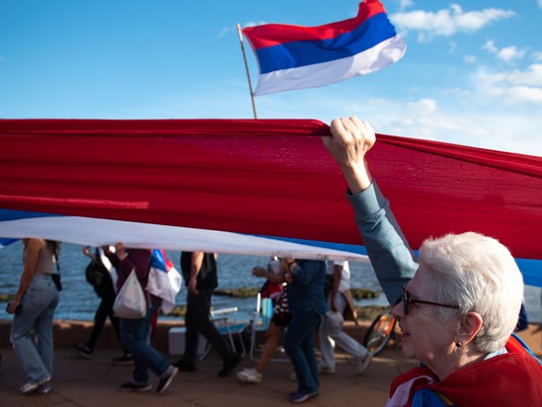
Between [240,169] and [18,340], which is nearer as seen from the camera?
[240,169]

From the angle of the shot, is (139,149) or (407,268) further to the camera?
(139,149)

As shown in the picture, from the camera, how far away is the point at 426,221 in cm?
265

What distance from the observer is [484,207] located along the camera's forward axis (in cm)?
252

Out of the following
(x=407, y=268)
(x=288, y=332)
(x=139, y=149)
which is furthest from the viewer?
(x=288, y=332)

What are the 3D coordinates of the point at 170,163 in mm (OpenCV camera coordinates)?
(-429, -171, 2367)

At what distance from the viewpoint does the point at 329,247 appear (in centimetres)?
458

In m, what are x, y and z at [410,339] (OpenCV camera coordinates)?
(0.42, 0.41, 1.61)

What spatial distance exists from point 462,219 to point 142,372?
4.72 m

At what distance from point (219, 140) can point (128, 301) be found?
4031 mm

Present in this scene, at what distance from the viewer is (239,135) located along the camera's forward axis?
2.25m

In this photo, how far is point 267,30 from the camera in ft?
23.7

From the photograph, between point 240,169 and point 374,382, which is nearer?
point 240,169

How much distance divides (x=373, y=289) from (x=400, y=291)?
88.7ft

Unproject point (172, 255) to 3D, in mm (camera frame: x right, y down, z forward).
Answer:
(-9784, 5154, 54914)

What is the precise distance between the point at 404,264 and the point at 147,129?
1.15m

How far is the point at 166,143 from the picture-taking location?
7.61 ft

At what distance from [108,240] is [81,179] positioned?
3.48 m

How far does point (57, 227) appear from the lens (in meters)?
4.94

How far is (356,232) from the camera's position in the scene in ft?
9.01

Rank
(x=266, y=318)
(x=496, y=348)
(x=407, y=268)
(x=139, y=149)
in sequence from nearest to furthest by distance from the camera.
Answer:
(x=496, y=348) < (x=407, y=268) < (x=139, y=149) < (x=266, y=318)

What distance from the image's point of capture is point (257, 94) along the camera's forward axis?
716 centimetres

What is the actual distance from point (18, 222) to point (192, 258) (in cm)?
272
